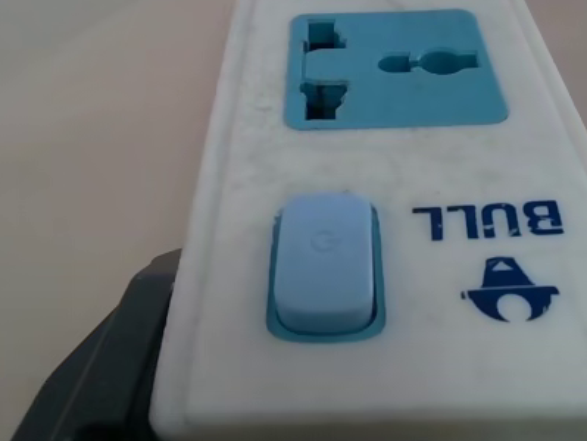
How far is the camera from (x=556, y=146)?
7.5 cm

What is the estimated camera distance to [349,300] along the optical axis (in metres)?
0.061

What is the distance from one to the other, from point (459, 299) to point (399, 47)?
5.0cm

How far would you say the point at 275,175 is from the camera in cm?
7.6

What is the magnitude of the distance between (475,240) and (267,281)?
25mm

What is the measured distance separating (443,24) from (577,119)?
0.031 metres

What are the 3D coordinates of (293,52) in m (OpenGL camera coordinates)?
(0.000, 0.028, -0.096)

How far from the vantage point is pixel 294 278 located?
63mm

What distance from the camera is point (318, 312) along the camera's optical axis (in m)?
0.061

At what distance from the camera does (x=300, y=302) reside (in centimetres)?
6.1

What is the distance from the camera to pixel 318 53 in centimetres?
9.6

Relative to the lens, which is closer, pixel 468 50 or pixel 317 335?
pixel 317 335

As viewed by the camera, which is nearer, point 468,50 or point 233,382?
point 233,382

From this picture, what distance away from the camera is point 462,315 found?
6.2cm

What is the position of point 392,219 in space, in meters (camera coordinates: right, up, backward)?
(0.012, 0.000, -0.071)

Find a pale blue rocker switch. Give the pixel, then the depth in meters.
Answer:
(325, 263), 0.064 meters
